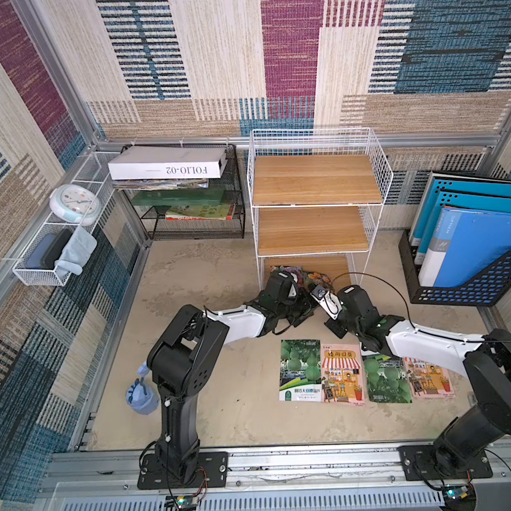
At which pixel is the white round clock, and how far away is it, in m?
(75, 203), 0.760 m
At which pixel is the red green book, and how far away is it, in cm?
(215, 211), 102.8 cm
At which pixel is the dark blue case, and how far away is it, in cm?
(48, 248), 66.3 cm
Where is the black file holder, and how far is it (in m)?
(486, 285), 0.940 m
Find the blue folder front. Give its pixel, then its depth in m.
(465, 244), 0.889 m
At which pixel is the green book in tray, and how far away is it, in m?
(212, 196), 1.033 m
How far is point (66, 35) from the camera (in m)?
0.75
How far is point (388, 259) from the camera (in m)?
1.17
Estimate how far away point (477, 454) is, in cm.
76.3
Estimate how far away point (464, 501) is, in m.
0.71
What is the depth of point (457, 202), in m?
0.90
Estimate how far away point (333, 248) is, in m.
0.85
